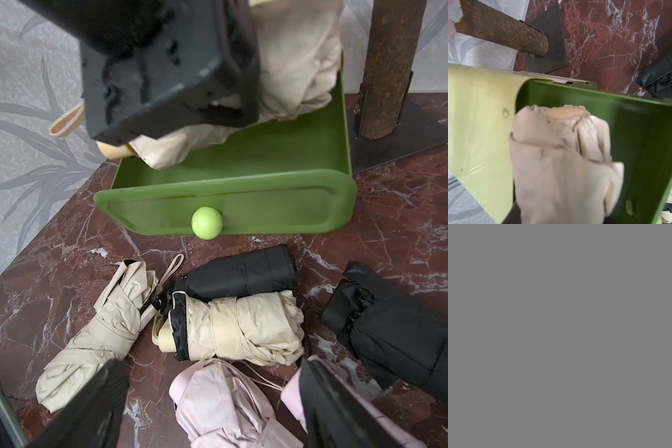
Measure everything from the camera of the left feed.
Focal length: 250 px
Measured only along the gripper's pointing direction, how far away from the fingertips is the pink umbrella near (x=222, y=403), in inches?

2.8

